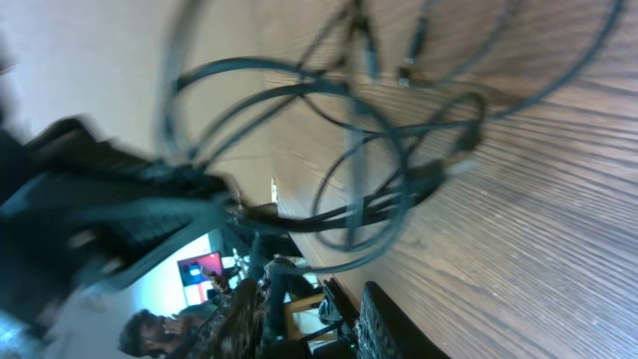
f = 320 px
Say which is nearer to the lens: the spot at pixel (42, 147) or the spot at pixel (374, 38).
The spot at pixel (42, 147).

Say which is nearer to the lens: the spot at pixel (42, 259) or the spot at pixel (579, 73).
The spot at pixel (42, 259).

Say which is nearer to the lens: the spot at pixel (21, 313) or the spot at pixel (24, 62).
The spot at pixel (21, 313).

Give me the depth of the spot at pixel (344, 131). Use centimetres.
45.3 cm.

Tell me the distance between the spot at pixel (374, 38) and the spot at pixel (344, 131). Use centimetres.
13.7 cm.

